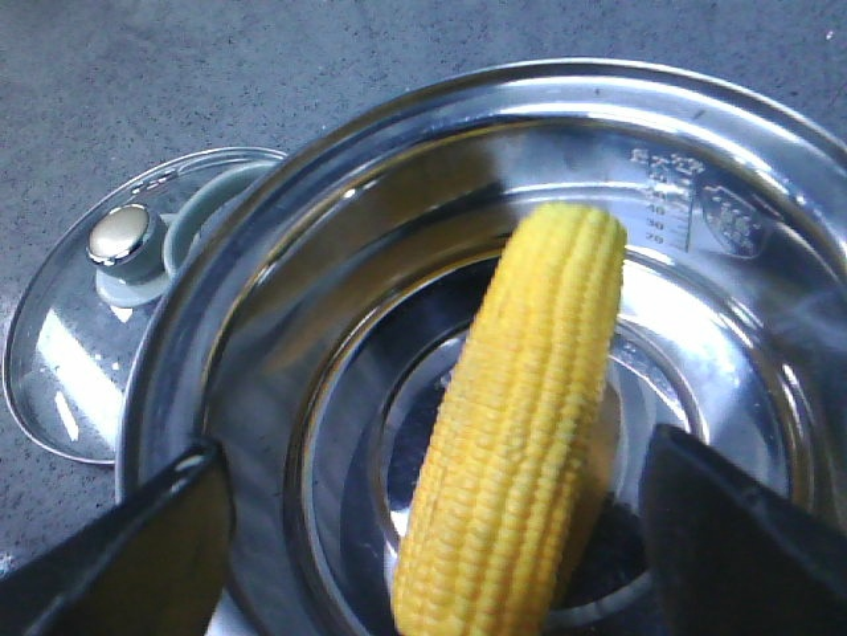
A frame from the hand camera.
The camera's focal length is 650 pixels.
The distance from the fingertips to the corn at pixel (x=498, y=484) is 6cm.
